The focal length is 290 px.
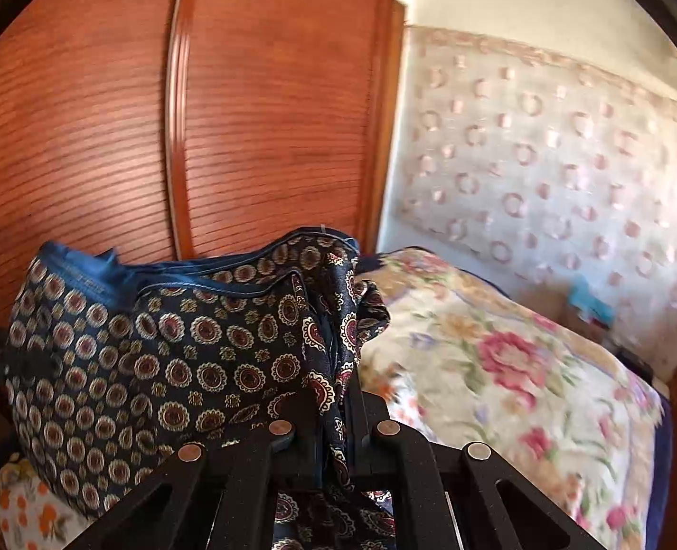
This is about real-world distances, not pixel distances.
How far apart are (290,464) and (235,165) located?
91.8cm

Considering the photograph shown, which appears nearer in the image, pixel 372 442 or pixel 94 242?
pixel 372 442

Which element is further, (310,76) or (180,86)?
(310,76)

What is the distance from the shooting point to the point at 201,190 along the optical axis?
0.780m

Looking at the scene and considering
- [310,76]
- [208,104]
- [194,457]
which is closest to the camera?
[194,457]

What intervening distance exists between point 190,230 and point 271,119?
17.71 inches

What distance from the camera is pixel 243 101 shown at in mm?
753

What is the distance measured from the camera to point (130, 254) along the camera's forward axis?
27.54 inches

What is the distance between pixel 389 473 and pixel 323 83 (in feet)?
3.895

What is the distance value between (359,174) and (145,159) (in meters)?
0.963

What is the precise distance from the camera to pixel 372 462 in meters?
0.068

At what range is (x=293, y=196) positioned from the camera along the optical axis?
3.546 ft

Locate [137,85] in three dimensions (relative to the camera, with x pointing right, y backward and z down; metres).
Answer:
(-0.516, -0.512, -0.512)

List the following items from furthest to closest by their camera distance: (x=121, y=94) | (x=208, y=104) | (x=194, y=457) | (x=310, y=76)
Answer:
(x=310, y=76) > (x=208, y=104) > (x=121, y=94) > (x=194, y=457)

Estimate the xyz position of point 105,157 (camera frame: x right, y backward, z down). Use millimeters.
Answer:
(-597, -535, -321)

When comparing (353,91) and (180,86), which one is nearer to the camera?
(180,86)

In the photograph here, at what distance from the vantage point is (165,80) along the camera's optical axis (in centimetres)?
56.2

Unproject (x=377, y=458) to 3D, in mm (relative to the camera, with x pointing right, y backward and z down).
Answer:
(11, -69, 50)

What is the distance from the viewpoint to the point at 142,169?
0.639 m

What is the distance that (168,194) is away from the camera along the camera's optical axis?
73.4cm

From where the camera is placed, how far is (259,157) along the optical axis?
893mm

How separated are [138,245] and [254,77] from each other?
0.621m

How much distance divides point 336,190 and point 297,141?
33.3 cm
